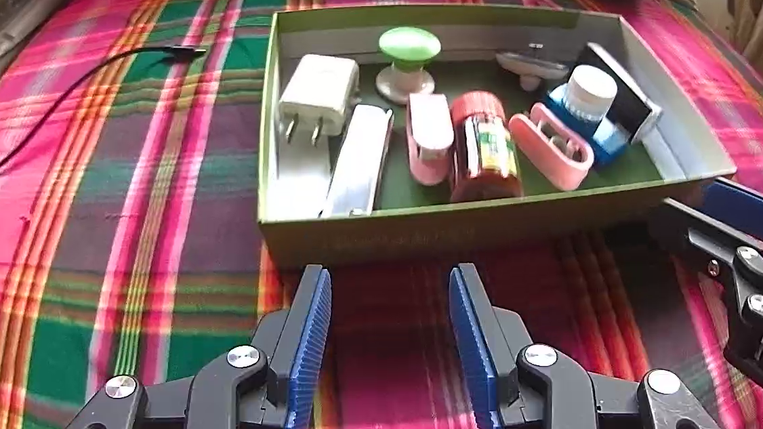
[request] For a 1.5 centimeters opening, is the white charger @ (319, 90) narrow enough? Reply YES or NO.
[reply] NO
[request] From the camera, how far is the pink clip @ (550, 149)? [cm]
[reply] Maybe 19.2 centimeters.
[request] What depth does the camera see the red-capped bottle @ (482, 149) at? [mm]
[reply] Approximately 168 millimeters.
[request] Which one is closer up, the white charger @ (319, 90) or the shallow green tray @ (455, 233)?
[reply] The shallow green tray is closest.
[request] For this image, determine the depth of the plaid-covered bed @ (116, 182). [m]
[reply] It's roughly 0.187 meters from the lens.
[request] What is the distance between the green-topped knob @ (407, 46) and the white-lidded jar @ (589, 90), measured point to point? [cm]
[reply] About 9.9 centimeters apart.
